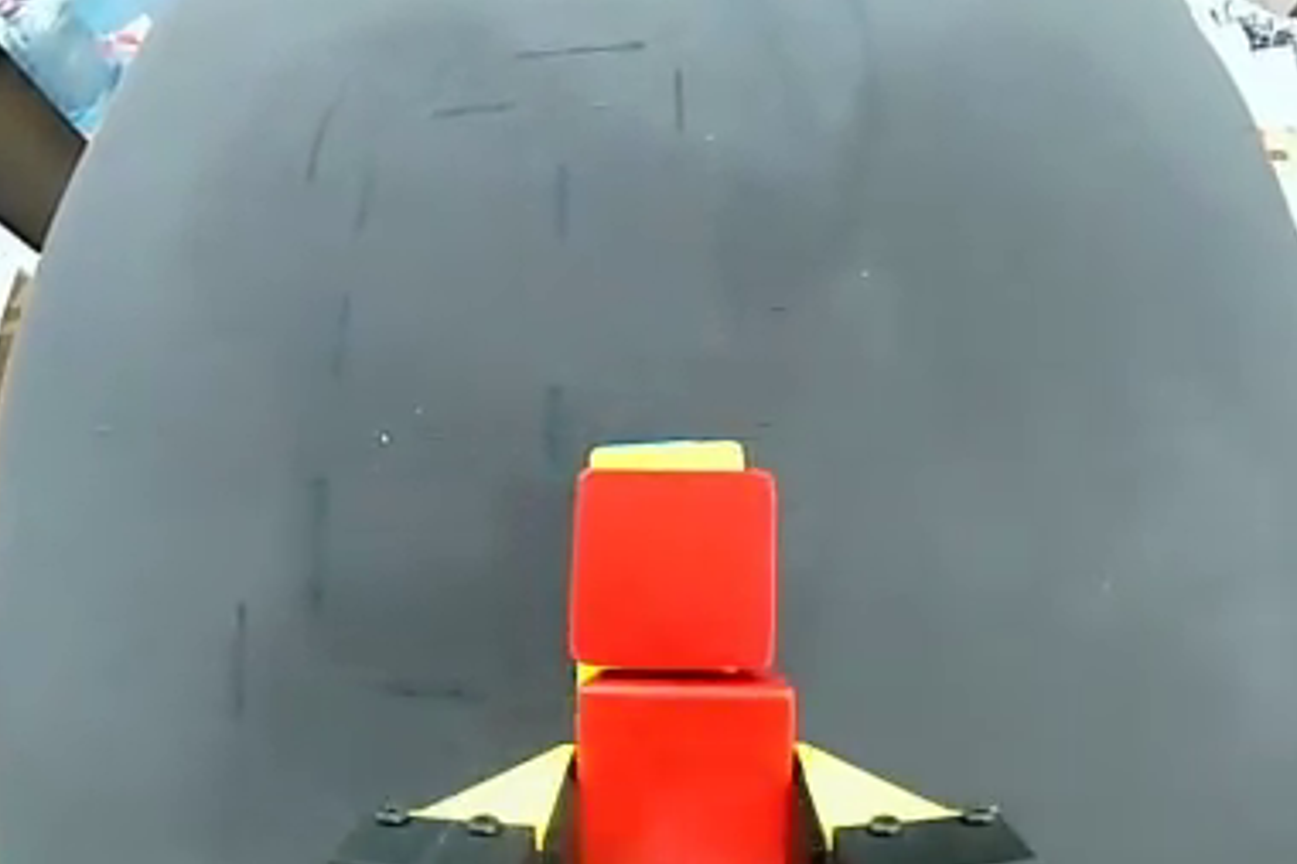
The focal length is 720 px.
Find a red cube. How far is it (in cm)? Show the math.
Location: (674, 551)
Edge pixels: (674, 472), (674, 671)
Size in pixels = 671 - 472 = 199 px
Actual size: about 2.7 cm
Depth = focal length * actual size / size in pixels = 720 * 2.7 / 199 = 9.8 cm
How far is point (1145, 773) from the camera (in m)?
0.21
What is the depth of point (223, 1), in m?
0.30
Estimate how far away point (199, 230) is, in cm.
25.9
